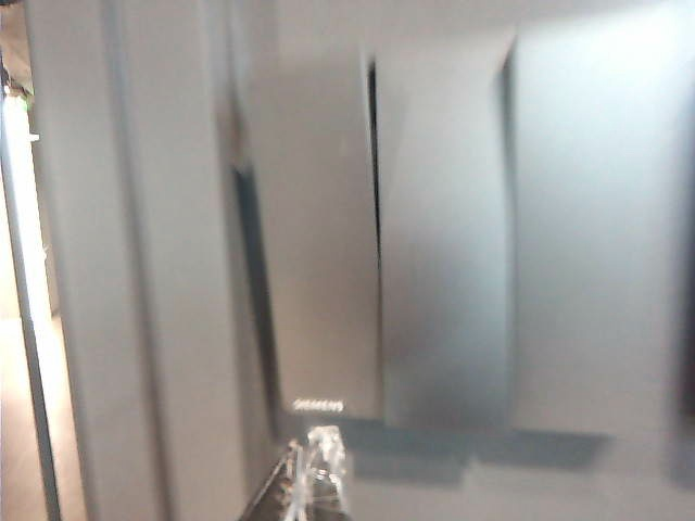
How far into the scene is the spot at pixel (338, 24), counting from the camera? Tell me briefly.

Maybe 13.5 cm.

